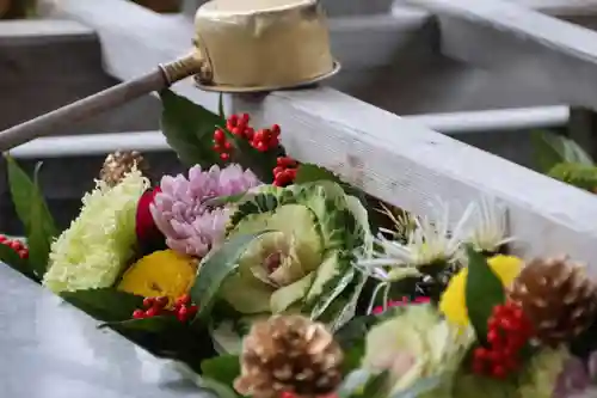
Question: Does a 0.2 meters opening suffice to grasp the green cabbage-like flower @ column 297, row 251 across its width?
Answer: Yes

Question: How far away from the viewer does the pine cone @ column 121, row 165 sit?
Answer: 1.55 meters from the camera.

Question: camera to the green leaf @ column 32, row 215 distance pls
Answer: Roughly 1.46 meters.

